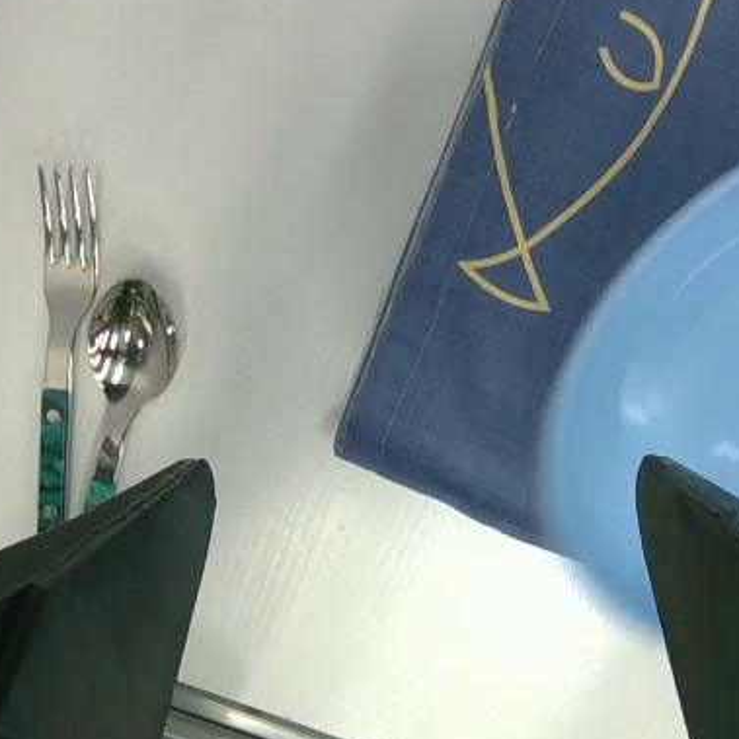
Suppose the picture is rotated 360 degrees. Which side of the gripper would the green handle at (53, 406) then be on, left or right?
left
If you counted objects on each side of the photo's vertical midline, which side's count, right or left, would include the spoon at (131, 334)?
left
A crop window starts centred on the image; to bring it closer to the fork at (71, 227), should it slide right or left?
left
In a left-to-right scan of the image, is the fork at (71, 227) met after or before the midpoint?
before
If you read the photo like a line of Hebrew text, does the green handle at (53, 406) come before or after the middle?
after
